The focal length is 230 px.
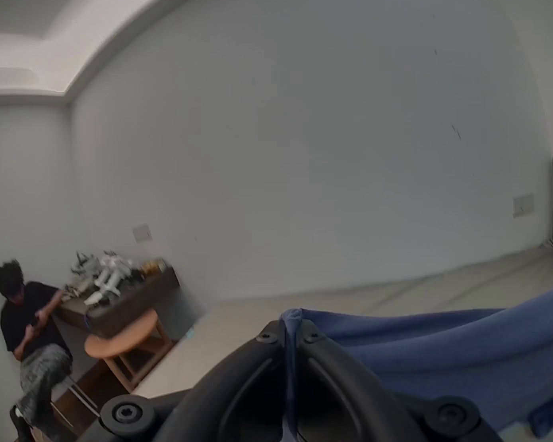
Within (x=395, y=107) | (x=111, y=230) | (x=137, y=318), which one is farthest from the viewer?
(x=111, y=230)

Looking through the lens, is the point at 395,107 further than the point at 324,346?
Yes

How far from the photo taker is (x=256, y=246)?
1.119 m

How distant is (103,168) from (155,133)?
0.678m

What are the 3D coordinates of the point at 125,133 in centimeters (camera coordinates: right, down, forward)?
(-104.7, -60.2, 126.0)

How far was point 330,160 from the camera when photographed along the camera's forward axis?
914 mm

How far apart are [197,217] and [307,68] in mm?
933

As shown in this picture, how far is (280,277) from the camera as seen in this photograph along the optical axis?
44.06 inches

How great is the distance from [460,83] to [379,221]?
0.754 m

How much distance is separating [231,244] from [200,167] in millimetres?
438

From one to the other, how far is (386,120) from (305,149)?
37.1 centimetres

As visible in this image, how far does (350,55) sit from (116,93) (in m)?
1.592

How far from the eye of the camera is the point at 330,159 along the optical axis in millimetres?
914

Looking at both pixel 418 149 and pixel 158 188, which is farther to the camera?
pixel 158 188

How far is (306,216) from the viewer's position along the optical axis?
1.004 m

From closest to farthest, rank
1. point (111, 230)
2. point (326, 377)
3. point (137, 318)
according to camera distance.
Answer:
point (326, 377) < point (137, 318) < point (111, 230)

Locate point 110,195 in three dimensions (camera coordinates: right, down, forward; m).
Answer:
(-1.276, -0.201, 1.436)

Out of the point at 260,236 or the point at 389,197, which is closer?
the point at 389,197

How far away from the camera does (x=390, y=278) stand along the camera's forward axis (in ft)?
3.093

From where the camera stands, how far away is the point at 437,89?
689 millimetres

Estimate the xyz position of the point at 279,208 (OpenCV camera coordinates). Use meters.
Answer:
(0.012, -0.059, 1.036)

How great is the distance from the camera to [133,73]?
3.761 ft

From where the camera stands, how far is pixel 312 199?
0.979 m
